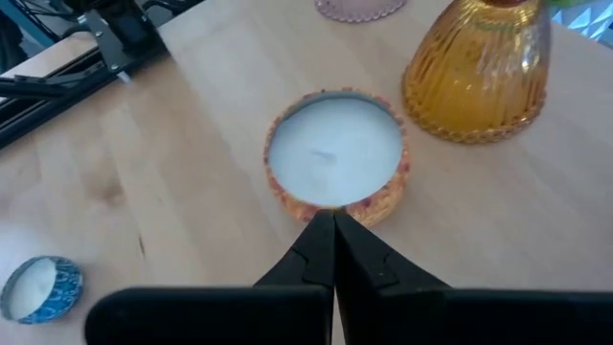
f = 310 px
From the camera's viewpoint, the closer of the spot at pixel (169, 42) and the spot at pixel (335, 167) is the spot at pixel (335, 167).
The distance of the low round cream-white holder at pixel (334, 157) from the spot at pixel (410, 264) is about 7 cm.
The low round cream-white holder at pixel (334, 157) has a depth from the camera of 13 cm.
Of the spot at pixel (410, 264) and the spot at pixel (69, 250), the one nearer the lens is the spot at pixel (410, 264).
Measured from the camera, the spot at pixel (365, 110) is 14 cm away.
The estimated depth of the spot at pixel (593, 72) from the camera is 16 cm.
From the lens, the spot at pixel (192, 39) is about 24 cm away.
